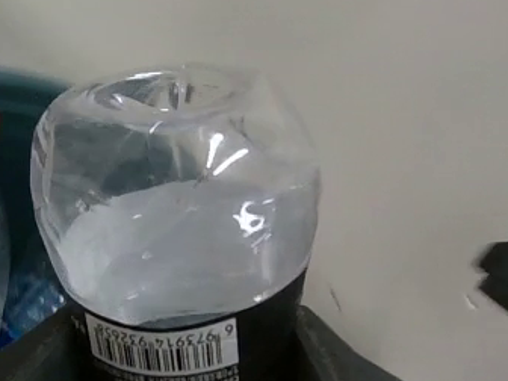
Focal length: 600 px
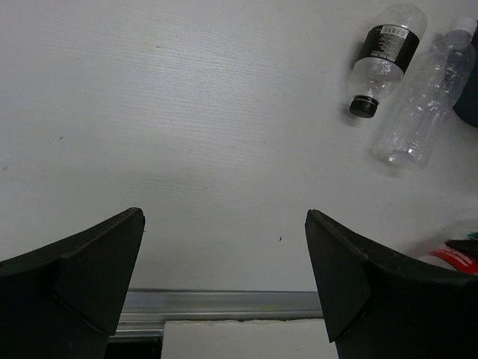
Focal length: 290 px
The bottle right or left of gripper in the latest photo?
Right.
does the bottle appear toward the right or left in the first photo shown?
Left.
